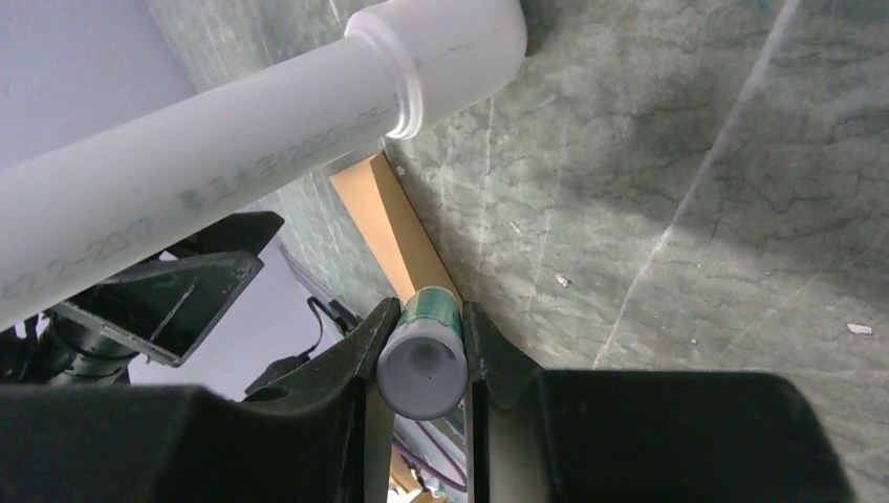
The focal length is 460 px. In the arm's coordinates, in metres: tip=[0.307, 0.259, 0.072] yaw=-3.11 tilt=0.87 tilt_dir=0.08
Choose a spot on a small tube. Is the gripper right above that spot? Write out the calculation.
Small tube: at (420, 366)
Going straight down, the gripper lands at: (557, 220)
Error right in the image ≈ 0.026 m, ignoring height (the point only appears left of the landing spot because of the viewpoint)
Error up in the image ≈ 0.031 m, ignoring height (the point only appears below the landing spot because of the viewpoint)
Image right, in the arm's axes = (cos(yaw), sin(yaw)) = (cos(-3.11), sin(-3.11)) = (-1.000, -0.032)
Image up, in the arm's axes = (-sin(yaw), cos(yaw)) = (0.032, -1.000)
Move = error right × image right + error up × image up = 0.026 × (-1.000, -0.032) + 0.031 × (0.032, -1.000) = (-0.025, -0.032) m
New position = tip + move = (0.307, 0.259) + (-0.025, -0.032) = (0.282, 0.227) m
Distance to move = √((-0.025)² + (-0.032)²) = 0.041 m
Lined up (within 0.02 m)? 0.041 ≥ 0.02, so no
